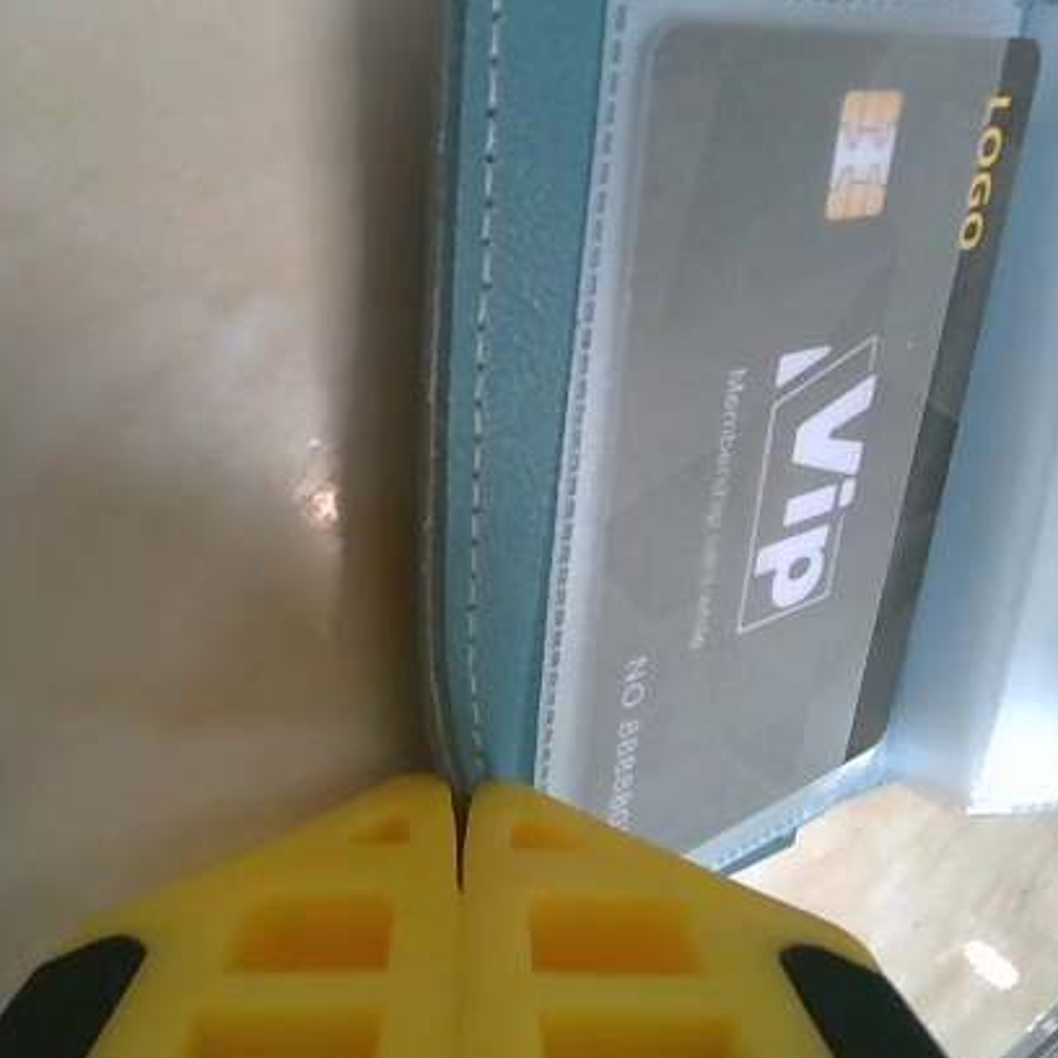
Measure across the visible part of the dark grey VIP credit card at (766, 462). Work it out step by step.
Physical span ≈ 8.2 cm
Endpoints: (698, 843), (845, 29)
Span in pixels = √((845 - 698)² + (843 - 29)²) = 827 px
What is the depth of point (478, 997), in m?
0.058
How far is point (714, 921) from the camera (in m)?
0.066
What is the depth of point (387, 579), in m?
0.088
